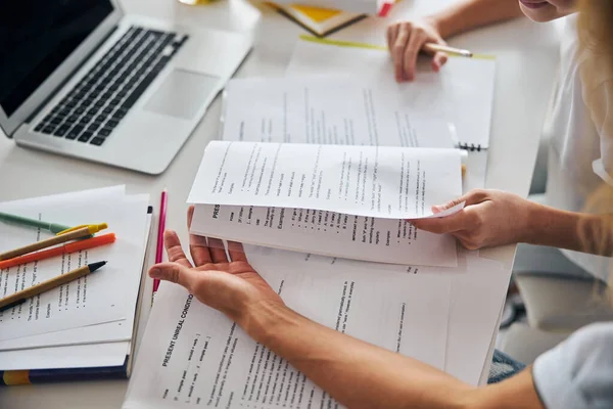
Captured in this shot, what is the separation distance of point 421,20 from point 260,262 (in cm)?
57

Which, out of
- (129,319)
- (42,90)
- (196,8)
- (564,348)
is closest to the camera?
(564,348)

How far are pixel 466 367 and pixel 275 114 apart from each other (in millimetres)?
467

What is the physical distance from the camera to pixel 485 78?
96 cm

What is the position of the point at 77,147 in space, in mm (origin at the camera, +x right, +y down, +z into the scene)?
(-336, -83, 877)

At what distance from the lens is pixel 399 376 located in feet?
1.93

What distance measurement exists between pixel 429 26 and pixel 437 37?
0.10 feet

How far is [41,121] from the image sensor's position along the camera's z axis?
3.00 feet

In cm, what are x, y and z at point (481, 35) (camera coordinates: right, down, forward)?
(31, -30, 106)

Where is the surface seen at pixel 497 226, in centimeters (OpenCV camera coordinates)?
(23, 3, 72)

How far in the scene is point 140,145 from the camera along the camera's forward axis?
88 centimetres

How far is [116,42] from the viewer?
1051mm

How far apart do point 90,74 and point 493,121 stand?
0.65m

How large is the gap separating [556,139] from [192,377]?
707 mm

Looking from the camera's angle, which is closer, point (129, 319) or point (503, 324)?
point (129, 319)

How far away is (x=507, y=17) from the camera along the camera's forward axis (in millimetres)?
1075

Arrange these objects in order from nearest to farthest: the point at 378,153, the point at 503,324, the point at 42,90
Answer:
the point at 378,153, the point at 42,90, the point at 503,324

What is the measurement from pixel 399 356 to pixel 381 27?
68 cm

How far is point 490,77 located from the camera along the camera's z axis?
962 millimetres

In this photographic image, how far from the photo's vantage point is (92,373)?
0.62 meters

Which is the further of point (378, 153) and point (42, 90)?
point (42, 90)

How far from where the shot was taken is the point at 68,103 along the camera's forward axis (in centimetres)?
94
